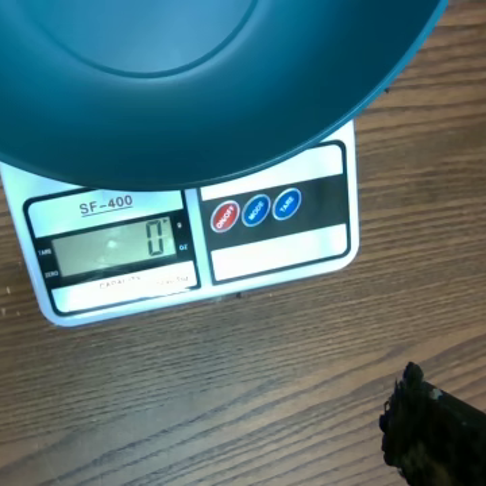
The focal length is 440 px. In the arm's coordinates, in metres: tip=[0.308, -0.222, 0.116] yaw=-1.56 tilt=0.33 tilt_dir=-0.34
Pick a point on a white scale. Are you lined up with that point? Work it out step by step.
White scale: at (189, 231)
Spot straight below the gripper: (160, 282)
Error right in the picture ~ 0.012 m
Error up in the picture ~ 0.024 m
Picture right, in the arm's axes = (cos(yaw), sin(yaw)) = (cos(-1.56), sin(-1.56)) = (0.011, -1.000)
Picture up, in the arm's axes = (-sin(yaw), cos(yaw)) = (1.000, 0.011)
Move = error right * picture right + error up * picture up = 0.012 * (0.011, -1.000) + 0.024 * (1.000, 0.011) = (0.024, -0.012) m
Goal = tip + move = (0.308, -0.222) + (0.024, -0.012) = (0.332, -0.234) m
Distance to move = sqrt(0.024**2 + (-0.012)**2) = 0.027 m
Lined up (within 0.02 m)? 0.027 >= 0.02, so no
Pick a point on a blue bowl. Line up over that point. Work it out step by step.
Blue bowl: at (122, 81)
Spot straight below the gripper: (160, 282)
Error right in the picture ~ -0.016 m
Error up in the picture ~ 0.085 m
Picture right, in the arm's axes = (cos(yaw), sin(yaw)) = (cos(-1.56), sin(-1.56)) = (0.011, -1.000)
Picture up, in the arm's axes = (-sin(yaw), cos(yaw)) = (1.000, 0.011)
Move = error right * picture right + error up * picture up = -0.016 * (0.011, -1.000) + 0.085 * (1.000, 0.011) = (0.085, 0.017) m
Goal = tip + move = (0.308, -0.222) + (0.085, 0.017) = (0.393, -0.205) m
Distance to move = sqrt(0.085**2 + 0.017**2) = 0.087 m
Lined up to begin with (within 0.02 m)? 0.087 >= 0.02, so no
